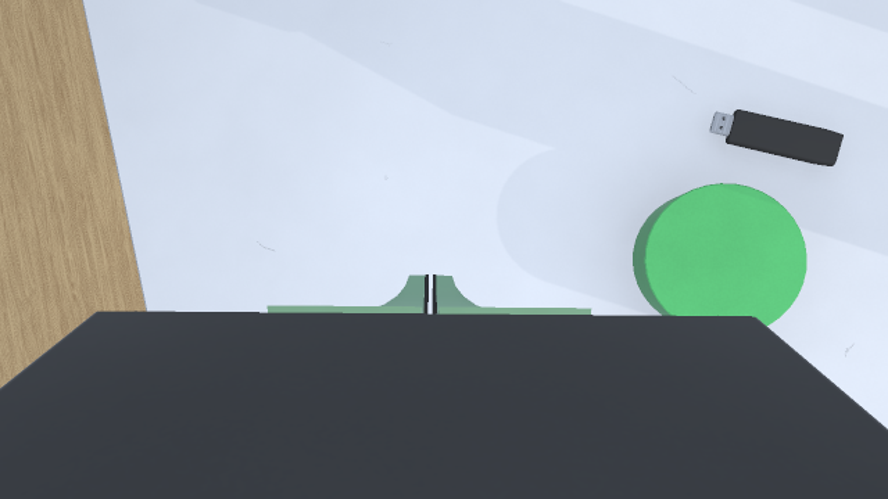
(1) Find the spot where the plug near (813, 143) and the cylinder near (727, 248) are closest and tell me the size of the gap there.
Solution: 19 millimetres
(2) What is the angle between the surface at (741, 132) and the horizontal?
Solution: 0 deg
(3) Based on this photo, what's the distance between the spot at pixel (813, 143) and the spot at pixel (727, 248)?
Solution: 58 millimetres
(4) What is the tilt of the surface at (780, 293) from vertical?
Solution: 90 deg
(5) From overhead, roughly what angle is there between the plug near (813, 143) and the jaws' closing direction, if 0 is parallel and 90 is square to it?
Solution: 15 deg
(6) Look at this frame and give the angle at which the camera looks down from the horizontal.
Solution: 82 deg
